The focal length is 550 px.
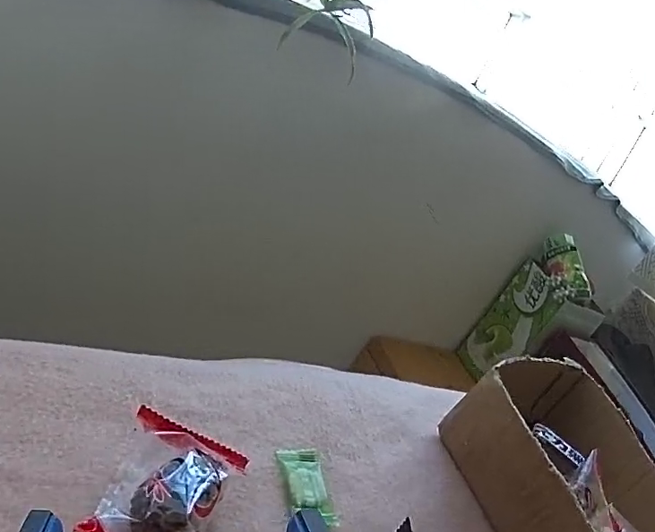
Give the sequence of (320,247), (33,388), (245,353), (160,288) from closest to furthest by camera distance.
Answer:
1. (33,388)
2. (160,288)
3. (320,247)
4. (245,353)

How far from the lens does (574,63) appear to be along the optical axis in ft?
5.75

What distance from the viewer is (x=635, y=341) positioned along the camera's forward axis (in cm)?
118.5

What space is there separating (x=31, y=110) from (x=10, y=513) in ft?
1.55

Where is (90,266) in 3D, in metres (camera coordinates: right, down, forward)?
(-0.293, -0.005, 0.647)

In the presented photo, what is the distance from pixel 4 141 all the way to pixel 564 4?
1759 mm

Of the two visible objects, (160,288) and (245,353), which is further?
(245,353)

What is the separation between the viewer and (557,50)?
1700 mm

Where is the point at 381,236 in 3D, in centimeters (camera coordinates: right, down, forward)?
(8.1, -4.4, 82.3)

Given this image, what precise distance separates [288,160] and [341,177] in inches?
3.32

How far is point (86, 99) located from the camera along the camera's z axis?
0.53m

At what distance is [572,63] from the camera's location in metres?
1.75

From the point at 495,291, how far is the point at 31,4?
2.860 feet

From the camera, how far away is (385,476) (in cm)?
29.2

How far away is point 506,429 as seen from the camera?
303 mm

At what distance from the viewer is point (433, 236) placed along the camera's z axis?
2.849 feet

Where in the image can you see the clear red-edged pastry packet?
[166, 510]

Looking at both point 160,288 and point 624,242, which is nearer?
point 160,288
